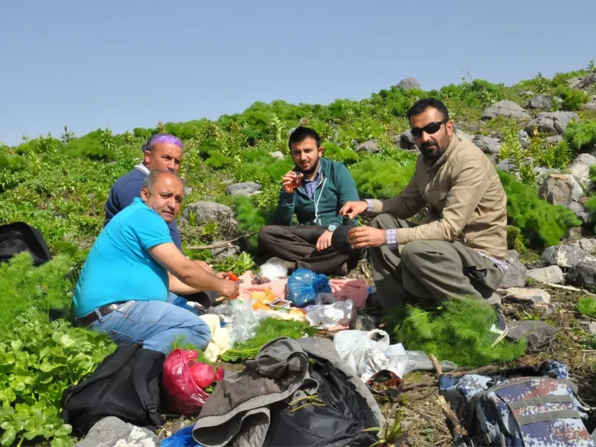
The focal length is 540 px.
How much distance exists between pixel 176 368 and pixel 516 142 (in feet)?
26.8

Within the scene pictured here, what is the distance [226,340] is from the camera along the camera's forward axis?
4.24 m

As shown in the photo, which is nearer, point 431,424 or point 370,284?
point 431,424

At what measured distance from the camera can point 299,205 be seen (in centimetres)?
653

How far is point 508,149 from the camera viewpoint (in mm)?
9693

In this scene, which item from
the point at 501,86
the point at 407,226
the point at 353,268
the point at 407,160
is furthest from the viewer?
the point at 501,86

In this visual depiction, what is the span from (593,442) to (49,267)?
382 centimetres

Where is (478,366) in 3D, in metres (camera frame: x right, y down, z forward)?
(1.30, 1.03, 3.85)

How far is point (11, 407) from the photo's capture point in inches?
122

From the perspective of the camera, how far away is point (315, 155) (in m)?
6.28

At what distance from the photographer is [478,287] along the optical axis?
4.38 metres

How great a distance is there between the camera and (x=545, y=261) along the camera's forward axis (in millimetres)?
5950

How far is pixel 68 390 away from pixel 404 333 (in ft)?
7.86

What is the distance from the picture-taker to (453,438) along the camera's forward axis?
299 centimetres

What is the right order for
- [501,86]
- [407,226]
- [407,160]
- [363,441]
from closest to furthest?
[363,441] < [407,226] < [407,160] < [501,86]

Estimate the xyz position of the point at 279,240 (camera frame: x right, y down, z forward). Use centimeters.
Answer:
(-22, 20, 635)

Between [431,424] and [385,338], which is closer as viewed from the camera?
[431,424]

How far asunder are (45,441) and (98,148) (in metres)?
10.5

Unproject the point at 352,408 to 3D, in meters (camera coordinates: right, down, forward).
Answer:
(0.31, 1.04, 3.01)

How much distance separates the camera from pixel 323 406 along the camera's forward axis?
2.93 meters

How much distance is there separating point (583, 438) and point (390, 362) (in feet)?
4.99

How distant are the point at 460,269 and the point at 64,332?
9.45 ft

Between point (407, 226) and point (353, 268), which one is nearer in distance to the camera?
point (407, 226)
